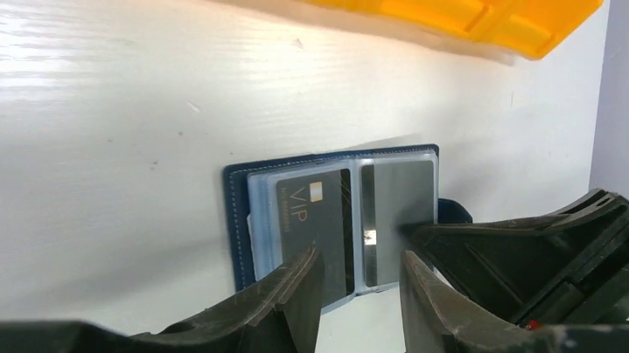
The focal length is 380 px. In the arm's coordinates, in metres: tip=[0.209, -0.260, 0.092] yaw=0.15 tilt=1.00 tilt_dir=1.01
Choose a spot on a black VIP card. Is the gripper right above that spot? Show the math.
Black VIP card: pixel (313, 196)
Spot straight below the gripper: (265, 225)
Offset right in the image ≈ 0.031 m
Offset up in the image ≈ 0.012 m
Image right, in the arm's axes = (cos(yaw), sin(yaw)) = (cos(0.15), sin(0.15)) = (0.989, 0.149)
Image up, in the arm's axes = (-sin(yaw), cos(yaw)) = (-0.149, 0.989)
Move = offset right × image right + offset up × image up = 0.031 × (0.989, 0.149) + 0.012 × (-0.149, 0.989) = (0.029, 0.016) m
Goal = tip + move = (0.209, -0.260) + (0.029, 0.016) = (0.238, -0.244) m
Distance to move = √(0.029² + 0.016²) = 0.033 m
Lined up (within 0.02 m)? 0.033 ≥ 0.02, so no
